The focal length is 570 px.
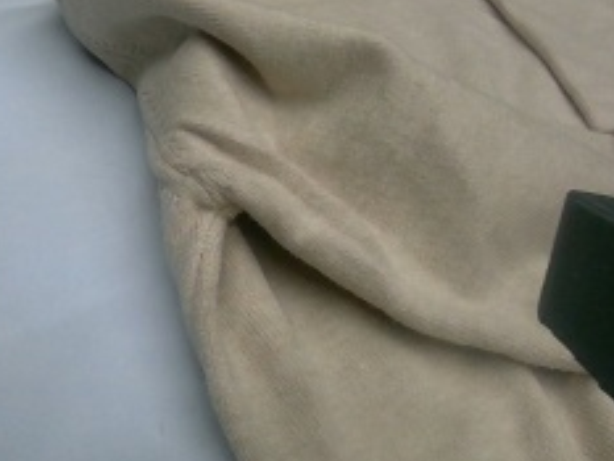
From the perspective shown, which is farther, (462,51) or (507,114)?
(462,51)

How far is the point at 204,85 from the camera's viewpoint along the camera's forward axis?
0.186 meters

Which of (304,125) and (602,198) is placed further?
(304,125)

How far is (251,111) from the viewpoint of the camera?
191 mm

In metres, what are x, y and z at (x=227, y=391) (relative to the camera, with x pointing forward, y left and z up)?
(0.135, 0.019, -0.039)

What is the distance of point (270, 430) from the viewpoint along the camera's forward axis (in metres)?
0.134

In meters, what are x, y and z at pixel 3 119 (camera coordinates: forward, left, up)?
(0.211, 0.119, 0.044)

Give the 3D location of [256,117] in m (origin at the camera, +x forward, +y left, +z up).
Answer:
(0.193, 0.017, 0.038)

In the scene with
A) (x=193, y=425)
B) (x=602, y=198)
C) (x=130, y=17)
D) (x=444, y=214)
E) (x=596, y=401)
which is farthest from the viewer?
(x=130, y=17)

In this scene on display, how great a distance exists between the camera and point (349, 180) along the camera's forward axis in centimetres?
18.7

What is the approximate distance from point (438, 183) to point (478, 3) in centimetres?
24.6

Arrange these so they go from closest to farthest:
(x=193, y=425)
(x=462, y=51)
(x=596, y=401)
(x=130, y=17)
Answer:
(x=193, y=425) → (x=596, y=401) → (x=130, y=17) → (x=462, y=51)

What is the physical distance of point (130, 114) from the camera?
0.754 ft

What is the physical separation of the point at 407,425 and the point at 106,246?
102mm

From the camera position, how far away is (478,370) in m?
0.163

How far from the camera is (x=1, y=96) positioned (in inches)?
8.76

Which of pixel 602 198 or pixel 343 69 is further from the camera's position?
pixel 343 69

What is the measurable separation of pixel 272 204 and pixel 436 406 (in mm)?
69

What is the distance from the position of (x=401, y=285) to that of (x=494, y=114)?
0.232ft

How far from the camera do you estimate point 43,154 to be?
0.201 meters

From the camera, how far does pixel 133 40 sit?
223 millimetres

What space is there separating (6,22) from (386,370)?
0.814 ft

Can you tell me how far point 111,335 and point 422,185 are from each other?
0.337 feet
